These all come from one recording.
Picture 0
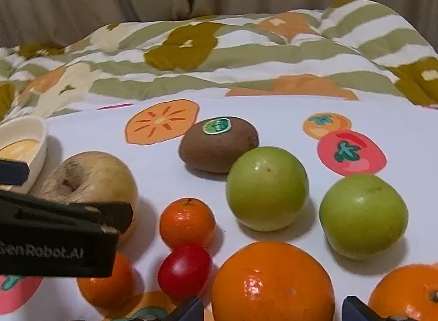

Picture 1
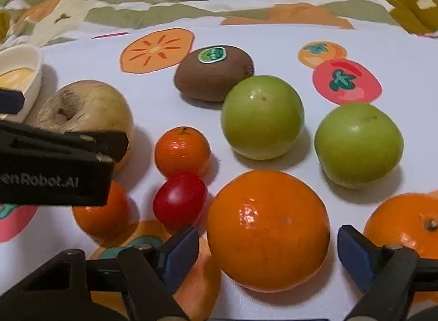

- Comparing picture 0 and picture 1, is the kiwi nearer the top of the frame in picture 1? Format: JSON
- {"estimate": "yes"}
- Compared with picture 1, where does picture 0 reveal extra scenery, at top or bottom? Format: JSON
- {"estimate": "top"}
